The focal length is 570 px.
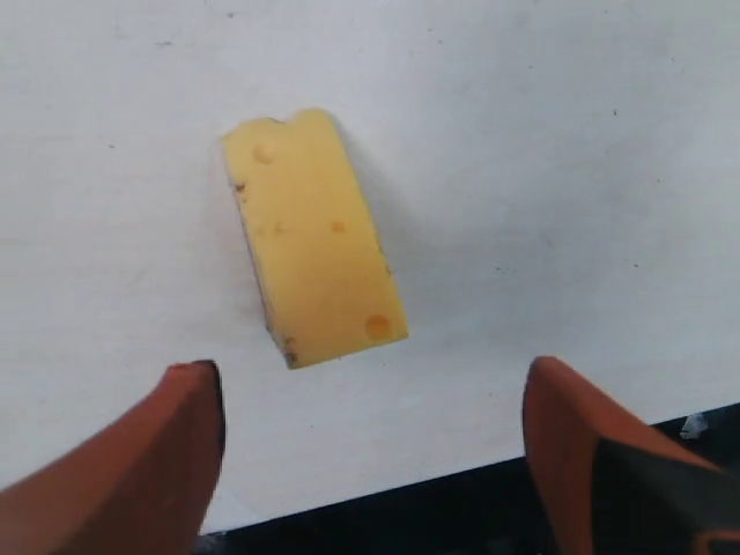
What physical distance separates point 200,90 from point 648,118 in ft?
0.542

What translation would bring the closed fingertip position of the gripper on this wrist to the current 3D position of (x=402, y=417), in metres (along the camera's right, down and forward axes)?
(0.013, 0.036, 0.114)

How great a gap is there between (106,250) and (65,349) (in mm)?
34

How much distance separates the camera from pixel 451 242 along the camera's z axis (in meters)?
0.207

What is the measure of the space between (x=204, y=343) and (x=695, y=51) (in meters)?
0.207

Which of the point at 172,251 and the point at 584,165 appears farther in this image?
the point at 584,165

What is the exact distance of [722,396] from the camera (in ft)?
1.047

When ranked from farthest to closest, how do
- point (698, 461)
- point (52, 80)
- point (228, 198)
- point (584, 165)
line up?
point (584, 165)
point (228, 198)
point (52, 80)
point (698, 461)

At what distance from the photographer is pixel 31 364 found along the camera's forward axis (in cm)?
16.8

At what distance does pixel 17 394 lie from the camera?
170 mm

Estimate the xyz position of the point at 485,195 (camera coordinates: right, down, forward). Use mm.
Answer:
(42, -20, 205)

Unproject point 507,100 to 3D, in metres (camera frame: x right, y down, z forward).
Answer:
(0.047, -0.051, 0.192)

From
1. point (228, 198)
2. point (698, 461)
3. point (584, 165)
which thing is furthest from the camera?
point (584, 165)

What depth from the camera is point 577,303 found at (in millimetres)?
245

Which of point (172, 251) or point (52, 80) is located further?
point (172, 251)

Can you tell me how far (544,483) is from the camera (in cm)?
11.0

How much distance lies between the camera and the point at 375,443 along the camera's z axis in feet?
0.765

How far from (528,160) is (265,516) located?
17.0 cm

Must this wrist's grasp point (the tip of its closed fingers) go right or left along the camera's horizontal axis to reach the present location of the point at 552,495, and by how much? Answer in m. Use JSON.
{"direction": "right", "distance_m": 0.032}

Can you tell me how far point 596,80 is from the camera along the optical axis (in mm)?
203

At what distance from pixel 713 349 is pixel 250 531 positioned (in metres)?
0.244

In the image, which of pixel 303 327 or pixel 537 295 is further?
pixel 537 295

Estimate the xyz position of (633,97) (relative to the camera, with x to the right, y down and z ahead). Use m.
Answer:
(0.098, -0.057, 0.213)

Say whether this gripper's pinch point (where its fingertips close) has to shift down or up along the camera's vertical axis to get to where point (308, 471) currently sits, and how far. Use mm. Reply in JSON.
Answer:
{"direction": "down", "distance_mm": 55}

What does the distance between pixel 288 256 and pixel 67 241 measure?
6.3 centimetres

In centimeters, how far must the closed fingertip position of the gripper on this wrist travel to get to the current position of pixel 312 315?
3.6

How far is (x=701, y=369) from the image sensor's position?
30.1 centimetres
